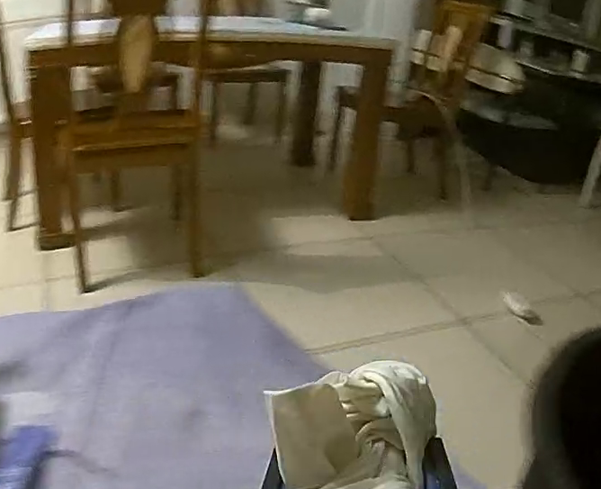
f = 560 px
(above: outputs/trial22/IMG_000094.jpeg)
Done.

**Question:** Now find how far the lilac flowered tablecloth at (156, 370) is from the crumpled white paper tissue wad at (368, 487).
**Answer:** 0.8 ft

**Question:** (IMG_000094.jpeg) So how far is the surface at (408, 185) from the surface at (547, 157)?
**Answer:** 3.2 ft

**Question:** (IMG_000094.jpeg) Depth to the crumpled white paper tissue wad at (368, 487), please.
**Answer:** 0.3 ft

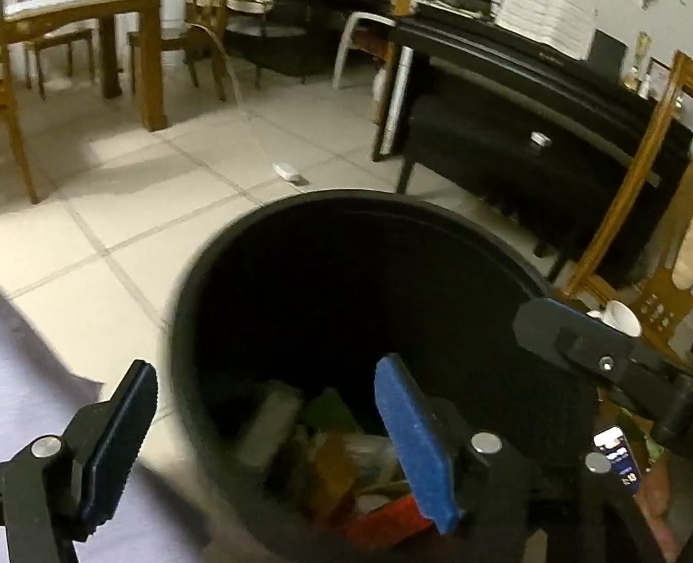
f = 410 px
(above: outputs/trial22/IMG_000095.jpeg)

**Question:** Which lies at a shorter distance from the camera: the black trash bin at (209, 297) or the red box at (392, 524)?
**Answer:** The black trash bin

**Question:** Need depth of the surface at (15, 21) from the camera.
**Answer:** 3.2 ft

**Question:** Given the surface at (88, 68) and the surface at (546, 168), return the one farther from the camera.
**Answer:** The surface at (88, 68)

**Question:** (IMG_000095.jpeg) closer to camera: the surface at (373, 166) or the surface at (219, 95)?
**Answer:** The surface at (373, 166)

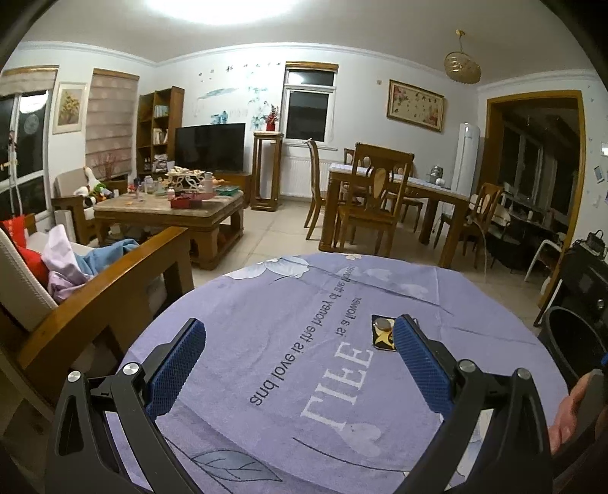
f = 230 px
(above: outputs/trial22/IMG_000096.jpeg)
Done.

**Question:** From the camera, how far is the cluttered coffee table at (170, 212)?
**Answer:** 4.6 ft

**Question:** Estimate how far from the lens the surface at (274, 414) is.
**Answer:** 0.5 ft

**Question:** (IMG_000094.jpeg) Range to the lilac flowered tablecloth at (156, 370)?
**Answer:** 1.0 ft

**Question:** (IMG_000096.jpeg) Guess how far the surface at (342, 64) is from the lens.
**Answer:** 8.5 ft

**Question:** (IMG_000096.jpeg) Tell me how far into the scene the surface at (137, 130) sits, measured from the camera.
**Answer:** 9.0 ft

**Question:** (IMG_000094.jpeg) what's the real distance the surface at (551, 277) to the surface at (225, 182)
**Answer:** 5.0 ft

